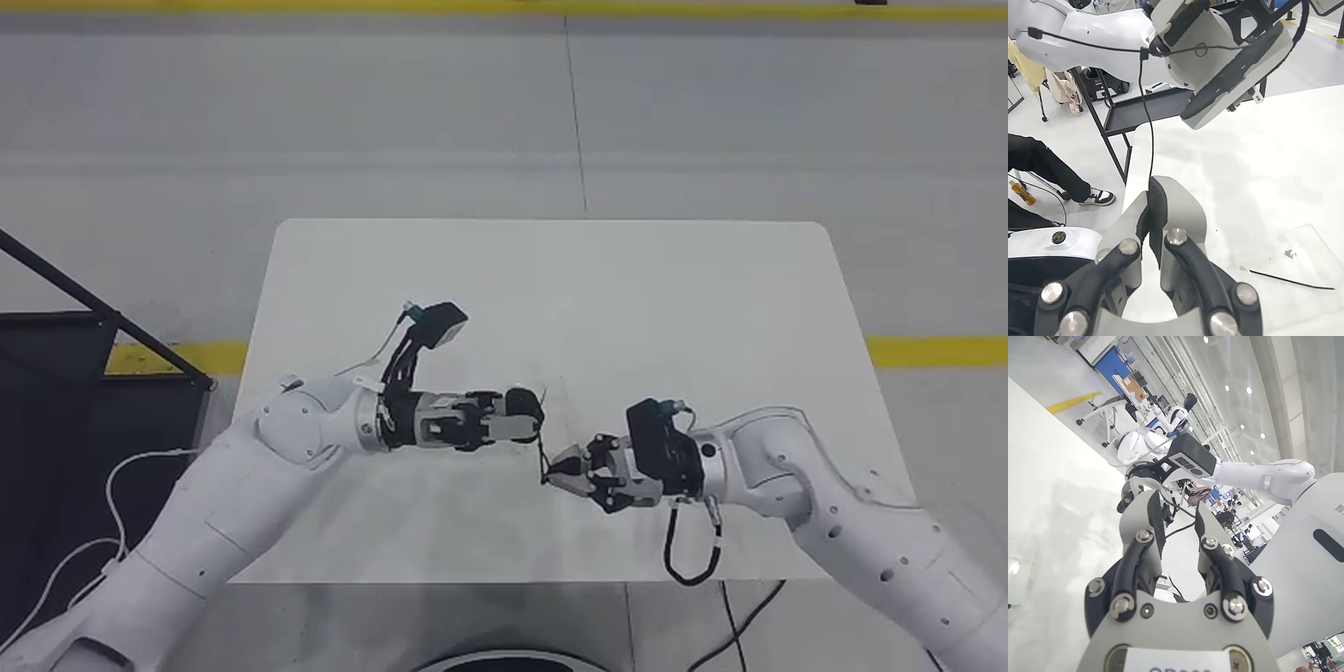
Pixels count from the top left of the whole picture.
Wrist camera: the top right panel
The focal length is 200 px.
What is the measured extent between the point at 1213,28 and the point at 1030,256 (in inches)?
24.90

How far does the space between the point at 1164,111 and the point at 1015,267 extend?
724 mm

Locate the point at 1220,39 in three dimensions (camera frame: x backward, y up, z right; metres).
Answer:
(-0.148, 0.091, 0.031)

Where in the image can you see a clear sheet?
(1314, 264)

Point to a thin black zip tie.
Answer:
[1152,137]

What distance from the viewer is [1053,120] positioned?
1.62 m

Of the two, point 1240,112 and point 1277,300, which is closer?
point 1277,300

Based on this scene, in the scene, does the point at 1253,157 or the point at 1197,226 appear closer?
the point at 1197,226

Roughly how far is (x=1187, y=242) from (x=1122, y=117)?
2.778 feet

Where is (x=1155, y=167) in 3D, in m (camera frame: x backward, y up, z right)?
(-0.398, 0.001, -0.042)

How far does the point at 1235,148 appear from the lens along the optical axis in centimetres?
40.4

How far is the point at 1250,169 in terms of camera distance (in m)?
0.37

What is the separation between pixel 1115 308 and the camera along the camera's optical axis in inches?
2.78

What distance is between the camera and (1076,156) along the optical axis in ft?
4.04

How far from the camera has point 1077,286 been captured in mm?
66

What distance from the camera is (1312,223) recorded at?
0.943ft

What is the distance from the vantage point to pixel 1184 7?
4.81 inches

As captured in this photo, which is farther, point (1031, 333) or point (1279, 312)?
point (1031, 333)

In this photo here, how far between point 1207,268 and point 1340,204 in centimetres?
32.0
